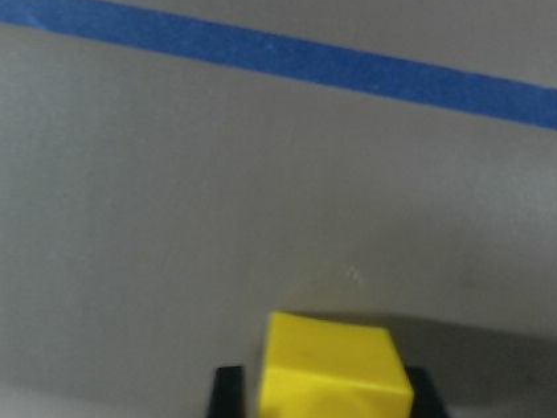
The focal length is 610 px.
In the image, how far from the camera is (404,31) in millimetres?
154

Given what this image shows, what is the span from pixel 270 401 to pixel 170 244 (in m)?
0.052

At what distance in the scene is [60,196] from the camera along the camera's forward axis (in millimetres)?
160

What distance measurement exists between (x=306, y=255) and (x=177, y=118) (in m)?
0.049

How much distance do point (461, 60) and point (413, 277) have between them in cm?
5.8

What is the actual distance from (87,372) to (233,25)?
0.100m

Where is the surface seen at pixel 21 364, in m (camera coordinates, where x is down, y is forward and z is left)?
(0.042, 0.168, 0.069)

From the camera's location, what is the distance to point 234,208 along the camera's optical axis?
0.527 feet

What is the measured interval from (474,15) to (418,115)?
0.029 meters

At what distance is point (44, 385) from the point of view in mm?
168

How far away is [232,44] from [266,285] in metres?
0.063

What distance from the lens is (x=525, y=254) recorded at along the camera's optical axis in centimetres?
16.2

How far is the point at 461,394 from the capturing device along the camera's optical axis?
0.168m

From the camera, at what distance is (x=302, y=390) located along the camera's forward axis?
13.0 centimetres

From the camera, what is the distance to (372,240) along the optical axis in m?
0.162

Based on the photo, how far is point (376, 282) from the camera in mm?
164

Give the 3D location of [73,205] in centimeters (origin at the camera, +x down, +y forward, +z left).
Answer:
(-0.1, 16.1, 5.4)

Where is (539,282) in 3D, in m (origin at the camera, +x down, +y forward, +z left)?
(0.019, 0.163, -0.069)
